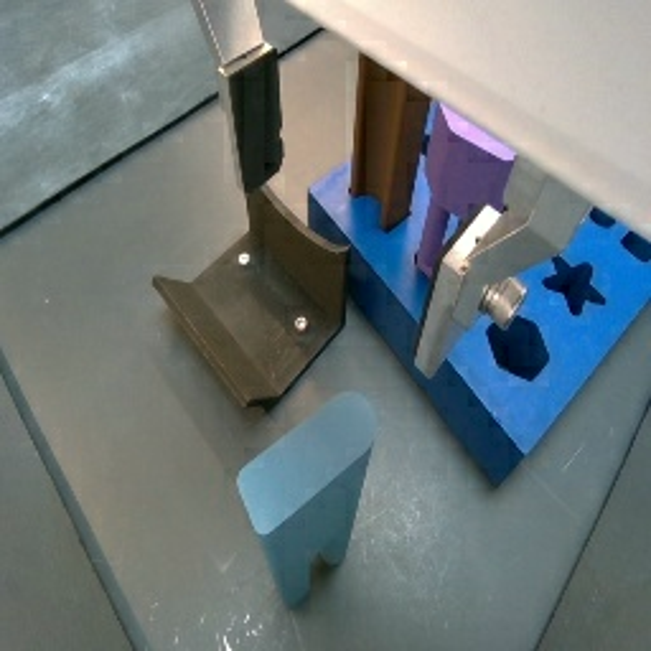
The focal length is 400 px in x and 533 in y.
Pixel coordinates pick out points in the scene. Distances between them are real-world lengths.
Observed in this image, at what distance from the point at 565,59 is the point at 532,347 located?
0.26 meters

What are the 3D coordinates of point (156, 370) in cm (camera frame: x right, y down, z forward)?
(-13.3, 2.8, 32.5)

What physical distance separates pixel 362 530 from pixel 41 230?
37.3cm

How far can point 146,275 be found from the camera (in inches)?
14.46

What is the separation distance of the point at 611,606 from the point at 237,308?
0.30m

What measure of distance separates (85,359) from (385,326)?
0.25 metres

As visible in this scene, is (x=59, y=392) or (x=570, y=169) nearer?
(x=570, y=169)

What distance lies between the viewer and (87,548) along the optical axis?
0.876ft

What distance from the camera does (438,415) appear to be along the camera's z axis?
1.016 ft

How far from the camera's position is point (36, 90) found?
393 mm

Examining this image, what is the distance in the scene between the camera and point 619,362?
1.082ft

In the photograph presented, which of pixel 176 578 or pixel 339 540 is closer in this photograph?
pixel 339 540

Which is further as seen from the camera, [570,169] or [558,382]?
[558,382]

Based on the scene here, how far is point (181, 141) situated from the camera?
0.45 m

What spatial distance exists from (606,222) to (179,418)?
1.247ft

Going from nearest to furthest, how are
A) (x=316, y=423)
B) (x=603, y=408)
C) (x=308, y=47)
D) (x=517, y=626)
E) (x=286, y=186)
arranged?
(x=316, y=423), (x=517, y=626), (x=603, y=408), (x=286, y=186), (x=308, y=47)

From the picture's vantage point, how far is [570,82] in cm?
6.3

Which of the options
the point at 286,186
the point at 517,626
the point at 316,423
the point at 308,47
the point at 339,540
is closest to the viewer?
the point at 316,423

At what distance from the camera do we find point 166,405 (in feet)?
1.02

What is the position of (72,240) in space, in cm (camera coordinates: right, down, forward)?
(-24.1, -6.3, 38.6)

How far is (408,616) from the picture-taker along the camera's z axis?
0.25m

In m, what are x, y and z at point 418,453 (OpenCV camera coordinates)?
(0.075, 0.072, 0.297)

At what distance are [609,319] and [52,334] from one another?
0.45 m
